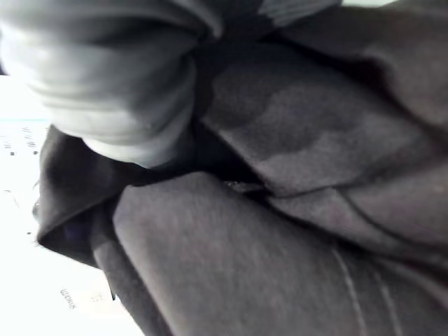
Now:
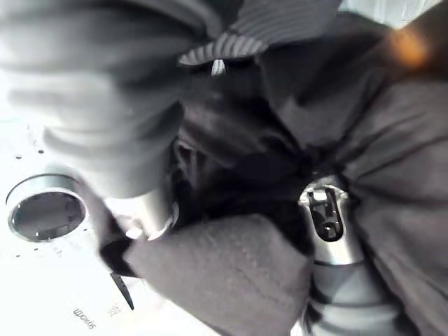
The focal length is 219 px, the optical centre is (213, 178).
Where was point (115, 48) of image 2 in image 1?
moved
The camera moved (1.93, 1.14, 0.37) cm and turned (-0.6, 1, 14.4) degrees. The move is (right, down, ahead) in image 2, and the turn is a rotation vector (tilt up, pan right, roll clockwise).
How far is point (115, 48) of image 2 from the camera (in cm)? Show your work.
Same point in image 1: it moved, so can't triangulate
Depth by eye ≈ 6.6 cm
